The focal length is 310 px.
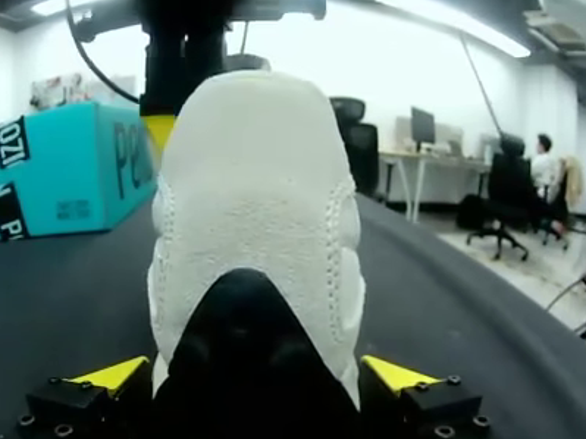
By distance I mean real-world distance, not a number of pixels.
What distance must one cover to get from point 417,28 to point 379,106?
1212 mm

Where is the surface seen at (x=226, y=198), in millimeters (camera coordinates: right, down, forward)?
(-17, -6, 81)

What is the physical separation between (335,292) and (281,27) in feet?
10.812

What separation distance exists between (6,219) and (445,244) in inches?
21.50

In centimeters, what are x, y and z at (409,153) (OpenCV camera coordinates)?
(114.3, -66.1, 286.0)

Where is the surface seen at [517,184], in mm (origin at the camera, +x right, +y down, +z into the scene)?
(2263, -417, 2506)

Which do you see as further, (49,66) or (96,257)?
(49,66)

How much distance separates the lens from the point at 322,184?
0.087 meters

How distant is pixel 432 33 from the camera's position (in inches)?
118.31

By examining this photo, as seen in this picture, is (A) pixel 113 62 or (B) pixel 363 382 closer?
(B) pixel 363 382

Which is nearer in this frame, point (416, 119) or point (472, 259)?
point (472, 259)

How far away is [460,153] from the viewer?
10.104 ft

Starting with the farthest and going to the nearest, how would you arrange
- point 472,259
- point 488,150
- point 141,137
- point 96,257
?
point 488,150, point 141,137, point 472,259, point 96,257

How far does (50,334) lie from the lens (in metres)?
0.137

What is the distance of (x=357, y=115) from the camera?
74.65 inches

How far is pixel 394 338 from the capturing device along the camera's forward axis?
0.522 ft

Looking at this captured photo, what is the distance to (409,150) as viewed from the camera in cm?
310.2

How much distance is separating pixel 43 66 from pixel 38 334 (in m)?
3.787

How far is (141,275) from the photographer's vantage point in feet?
0.730

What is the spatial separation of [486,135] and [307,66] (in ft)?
8.222

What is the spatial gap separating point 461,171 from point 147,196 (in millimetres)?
3804

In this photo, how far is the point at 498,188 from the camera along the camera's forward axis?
2577mm

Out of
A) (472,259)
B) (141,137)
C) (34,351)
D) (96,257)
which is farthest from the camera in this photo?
(141,137)
